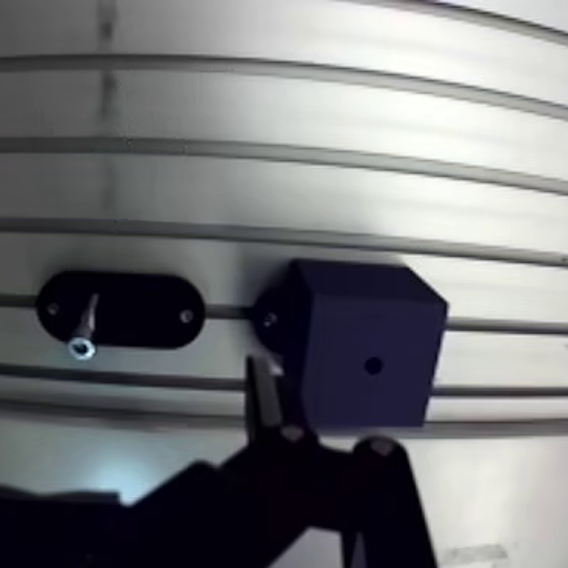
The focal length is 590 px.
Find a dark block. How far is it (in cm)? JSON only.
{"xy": [354, 333], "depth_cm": 29.5}
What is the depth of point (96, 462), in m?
0.392
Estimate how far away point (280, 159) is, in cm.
33.8
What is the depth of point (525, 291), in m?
0.358
